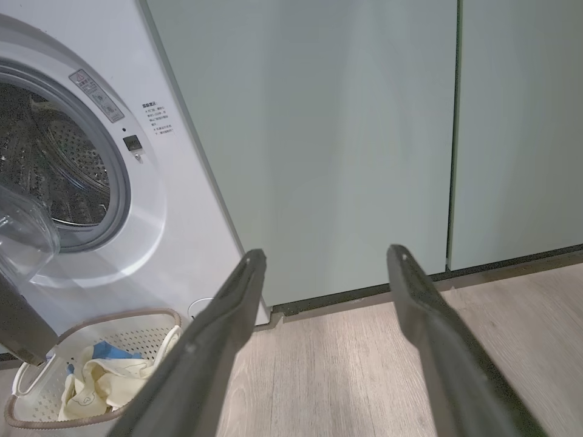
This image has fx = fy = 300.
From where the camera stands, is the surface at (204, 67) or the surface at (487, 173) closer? surface at (204, 67)
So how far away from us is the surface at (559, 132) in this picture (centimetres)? 45.5
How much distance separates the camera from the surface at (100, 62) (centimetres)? 42.7
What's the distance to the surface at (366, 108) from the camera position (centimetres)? 45.3
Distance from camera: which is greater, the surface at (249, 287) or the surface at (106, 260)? surface at (106, 260)
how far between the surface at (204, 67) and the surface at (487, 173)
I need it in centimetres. 49.9
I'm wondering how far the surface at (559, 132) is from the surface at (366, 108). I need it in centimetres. 34.8
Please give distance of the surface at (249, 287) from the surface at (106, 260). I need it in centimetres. 63.9
